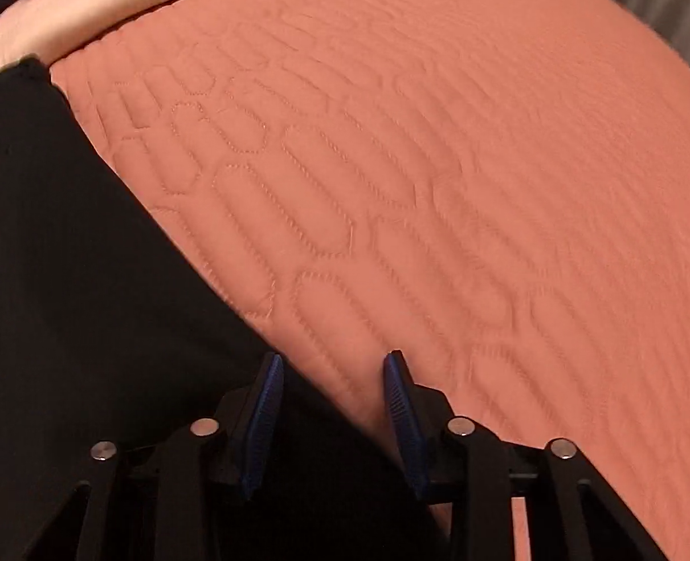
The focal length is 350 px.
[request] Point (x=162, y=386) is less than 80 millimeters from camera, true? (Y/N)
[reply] N.
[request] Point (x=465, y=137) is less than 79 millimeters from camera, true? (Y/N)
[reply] N.
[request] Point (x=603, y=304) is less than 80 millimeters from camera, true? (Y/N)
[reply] N.
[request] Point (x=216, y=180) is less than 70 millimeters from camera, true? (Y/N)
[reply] N.
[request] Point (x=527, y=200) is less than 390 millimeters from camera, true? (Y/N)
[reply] Y.
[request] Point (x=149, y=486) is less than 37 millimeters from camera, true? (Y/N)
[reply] N.
